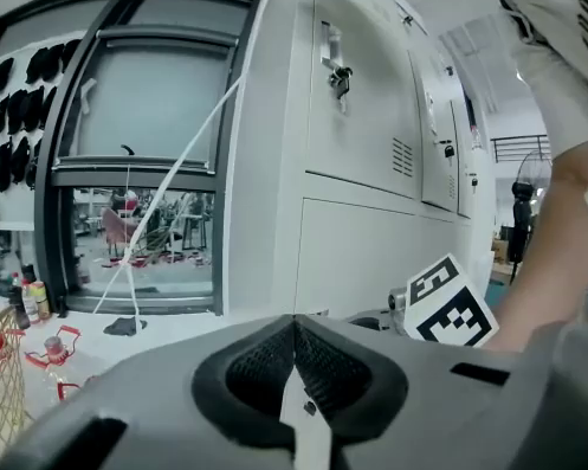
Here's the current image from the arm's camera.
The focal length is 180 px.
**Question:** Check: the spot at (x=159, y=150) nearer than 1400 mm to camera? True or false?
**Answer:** True.

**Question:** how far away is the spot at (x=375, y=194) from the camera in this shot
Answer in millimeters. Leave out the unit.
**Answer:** 260

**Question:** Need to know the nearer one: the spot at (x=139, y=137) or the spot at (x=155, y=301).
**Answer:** spot at (x=139, y=137)

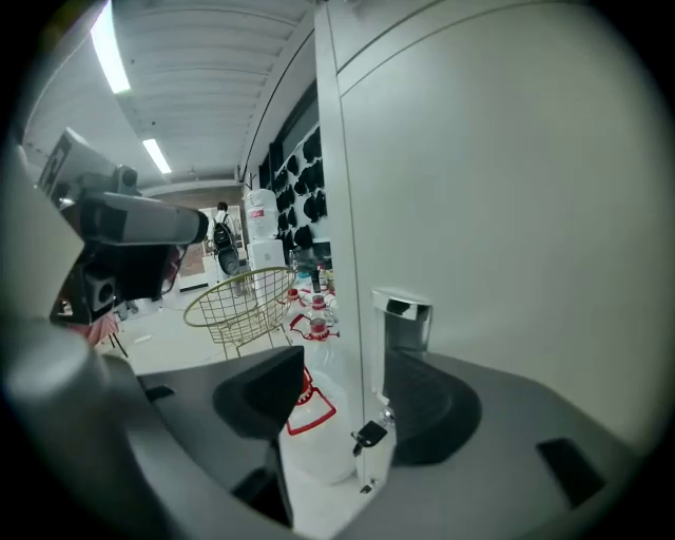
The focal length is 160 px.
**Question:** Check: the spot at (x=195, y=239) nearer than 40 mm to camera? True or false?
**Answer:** False.

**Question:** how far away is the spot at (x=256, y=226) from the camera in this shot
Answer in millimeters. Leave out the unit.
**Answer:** 1296

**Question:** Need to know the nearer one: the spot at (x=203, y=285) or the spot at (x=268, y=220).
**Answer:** spot at (x=268, y=220)

